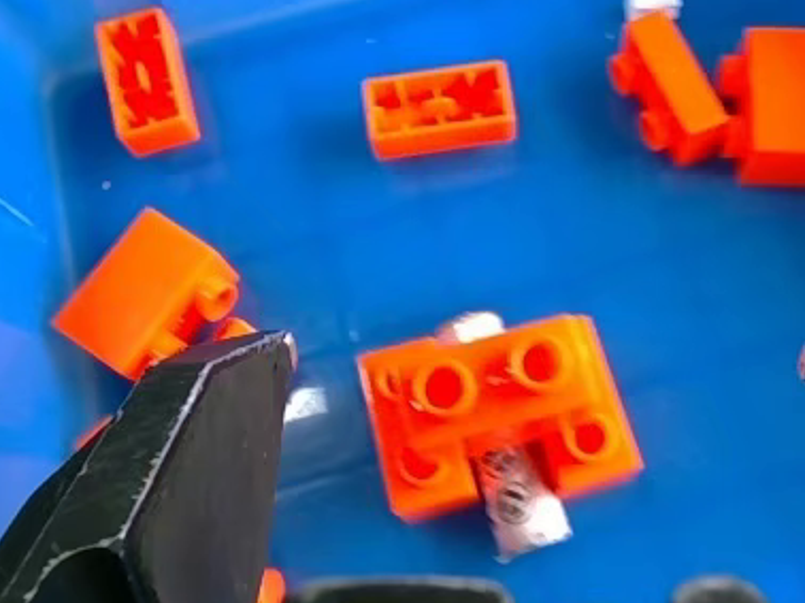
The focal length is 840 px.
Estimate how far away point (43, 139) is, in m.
0.202
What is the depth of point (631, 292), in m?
0.192
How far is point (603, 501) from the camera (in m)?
0.178
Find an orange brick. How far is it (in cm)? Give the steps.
Location: (154, 120)
Edges: (129, 15), (162, 150)
Span in pixels = √((162 - 129)² + (150 - 15)²) = 139 px
Actual span ≈ 3.3 cm
Depth = focal length · actual span / span in pixels = 840 · 3.3 / 139 = 19.9 cm
